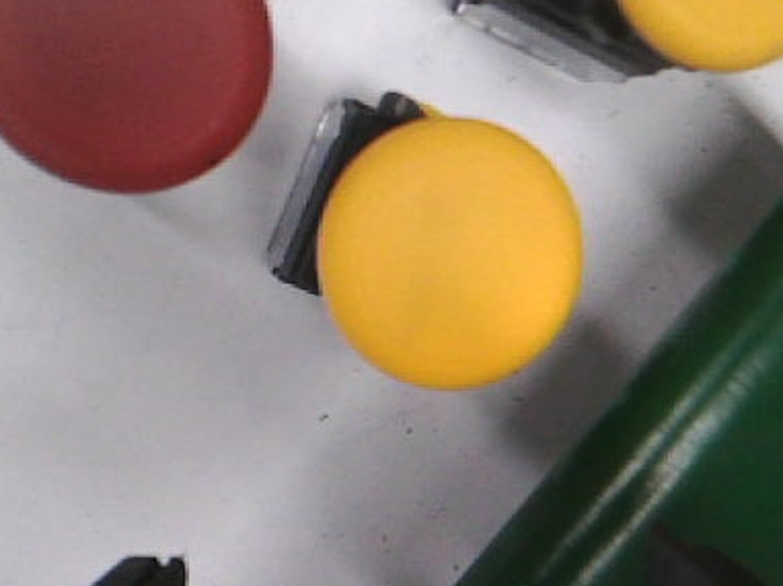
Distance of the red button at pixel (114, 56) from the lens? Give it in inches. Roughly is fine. Close to 5 in.
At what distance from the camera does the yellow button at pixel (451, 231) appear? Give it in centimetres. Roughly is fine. About 14 cm from the camera.
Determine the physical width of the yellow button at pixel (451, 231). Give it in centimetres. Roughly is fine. It's about 4 cm across.
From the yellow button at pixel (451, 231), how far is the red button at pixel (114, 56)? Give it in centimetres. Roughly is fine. Roughly 5 cm.
